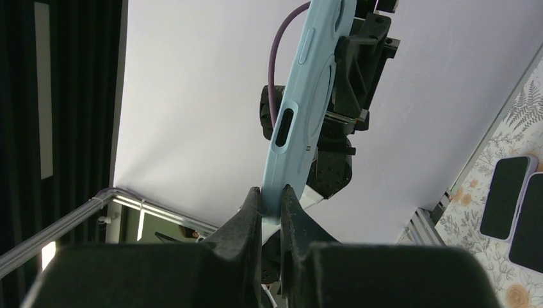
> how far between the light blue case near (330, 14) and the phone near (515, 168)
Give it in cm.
Approximately 52.2 centimeters.
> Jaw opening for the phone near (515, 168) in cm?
Something like 5.4 centimeters.
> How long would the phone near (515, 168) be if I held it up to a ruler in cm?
I make the phone near (515, 168) about 14.8 centimeters.
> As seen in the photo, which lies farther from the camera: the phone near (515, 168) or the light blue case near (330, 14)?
The phone, by depth.
